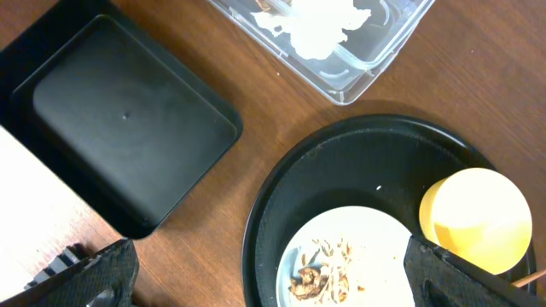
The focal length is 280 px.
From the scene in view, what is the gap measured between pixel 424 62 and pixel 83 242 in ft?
1.67

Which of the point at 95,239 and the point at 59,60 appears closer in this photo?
the point at 95,239

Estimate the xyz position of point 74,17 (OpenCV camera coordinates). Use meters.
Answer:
(-0.252, -0.173, 0.347)

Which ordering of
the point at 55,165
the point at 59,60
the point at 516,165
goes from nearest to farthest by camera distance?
1. the point at 55,165
2. the point at 59,60
3. the point at 516,165

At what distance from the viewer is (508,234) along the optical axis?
0.33 meters

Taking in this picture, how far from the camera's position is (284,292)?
0.33 metres

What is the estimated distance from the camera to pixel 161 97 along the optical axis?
356 mm

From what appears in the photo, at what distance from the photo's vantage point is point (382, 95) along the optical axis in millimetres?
382

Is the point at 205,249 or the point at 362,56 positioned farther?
the point at 362,56

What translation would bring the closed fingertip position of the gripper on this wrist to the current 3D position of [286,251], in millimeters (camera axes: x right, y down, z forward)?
(16, 83, 236)

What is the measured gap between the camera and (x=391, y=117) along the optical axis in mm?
362

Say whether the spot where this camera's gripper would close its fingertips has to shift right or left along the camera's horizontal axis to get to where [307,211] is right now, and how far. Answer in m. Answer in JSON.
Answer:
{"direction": "right", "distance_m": 0.044}

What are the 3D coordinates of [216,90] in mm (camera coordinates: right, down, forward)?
(-76, -84, 366)

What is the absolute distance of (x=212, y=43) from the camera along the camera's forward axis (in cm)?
37.4

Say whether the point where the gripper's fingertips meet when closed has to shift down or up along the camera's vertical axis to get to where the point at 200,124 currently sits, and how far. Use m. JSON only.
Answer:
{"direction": "up", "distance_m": 0.071}

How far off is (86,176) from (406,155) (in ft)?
1.34

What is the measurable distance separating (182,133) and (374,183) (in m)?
0.26

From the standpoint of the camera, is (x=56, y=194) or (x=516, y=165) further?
(x=516, y=165)

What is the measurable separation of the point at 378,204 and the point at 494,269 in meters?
0.14

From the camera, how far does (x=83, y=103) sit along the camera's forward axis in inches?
13.74

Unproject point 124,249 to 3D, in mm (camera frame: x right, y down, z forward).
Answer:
(-47, 30, 87)

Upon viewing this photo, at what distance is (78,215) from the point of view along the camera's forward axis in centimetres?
33.2

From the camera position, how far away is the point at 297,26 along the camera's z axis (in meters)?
0.36

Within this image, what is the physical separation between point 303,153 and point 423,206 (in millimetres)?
165

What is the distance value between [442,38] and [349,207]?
28.7 centimetres

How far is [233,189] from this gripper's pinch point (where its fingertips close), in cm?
26.0

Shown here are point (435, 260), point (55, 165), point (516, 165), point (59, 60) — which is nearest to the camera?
point (435, 260)
